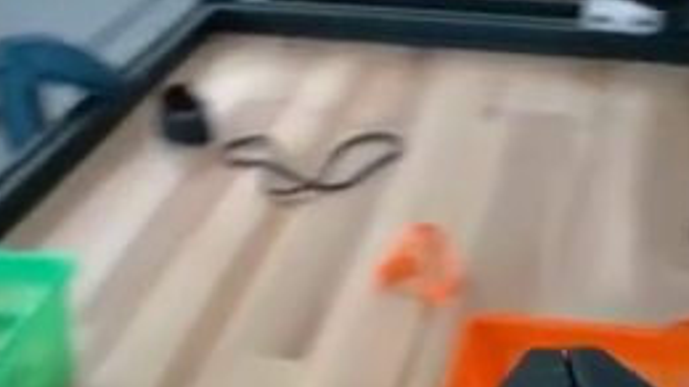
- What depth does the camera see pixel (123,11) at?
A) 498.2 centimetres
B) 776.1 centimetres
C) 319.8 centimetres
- C) 319.8 centimetres
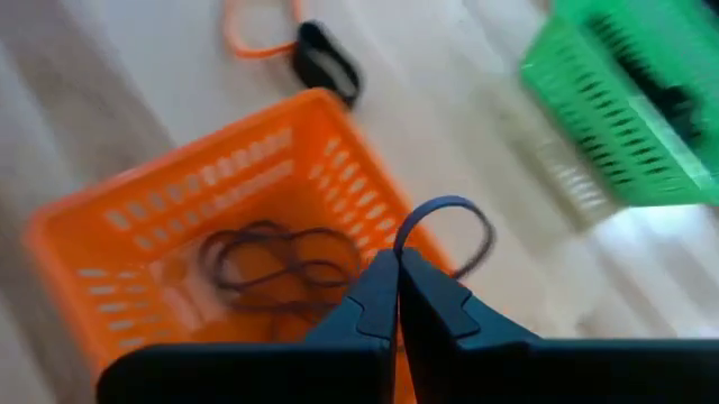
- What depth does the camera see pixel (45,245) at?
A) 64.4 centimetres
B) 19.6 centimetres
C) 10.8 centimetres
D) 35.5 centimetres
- C) 10.8 centimetres
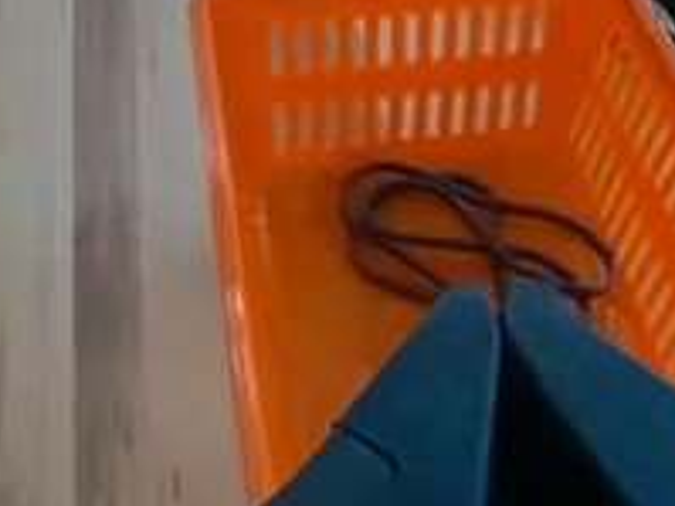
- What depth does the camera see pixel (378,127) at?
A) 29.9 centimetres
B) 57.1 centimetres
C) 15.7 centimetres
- A) 29.9 centimetres
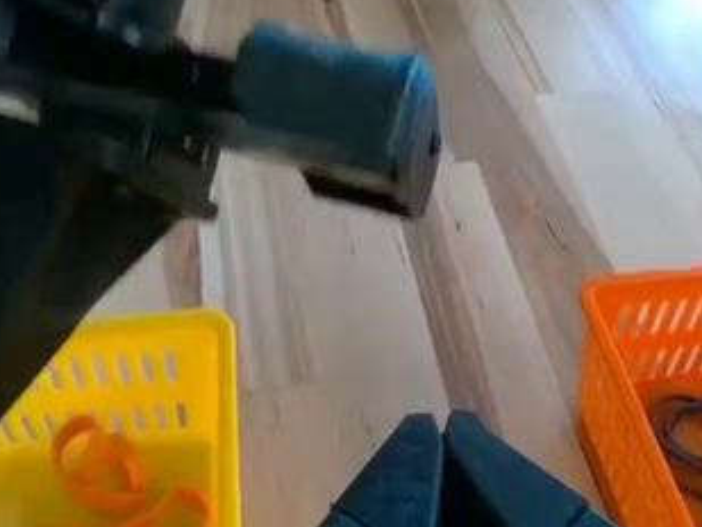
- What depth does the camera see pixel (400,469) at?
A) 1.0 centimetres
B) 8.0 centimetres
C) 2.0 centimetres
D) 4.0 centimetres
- B) 8.0 centimetres
